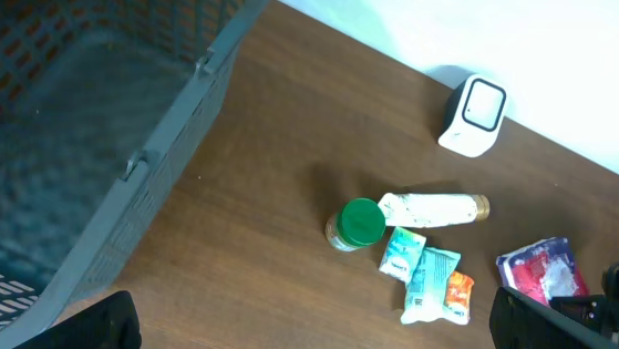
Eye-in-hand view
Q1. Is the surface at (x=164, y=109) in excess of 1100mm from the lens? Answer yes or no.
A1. No.

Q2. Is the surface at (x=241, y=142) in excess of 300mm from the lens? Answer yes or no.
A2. Yes.

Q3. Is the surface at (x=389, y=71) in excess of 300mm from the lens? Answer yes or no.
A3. Yes.

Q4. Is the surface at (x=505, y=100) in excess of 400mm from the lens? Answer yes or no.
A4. Yes.

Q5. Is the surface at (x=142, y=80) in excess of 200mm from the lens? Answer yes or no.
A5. Yes.

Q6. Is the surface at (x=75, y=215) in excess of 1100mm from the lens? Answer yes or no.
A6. No.

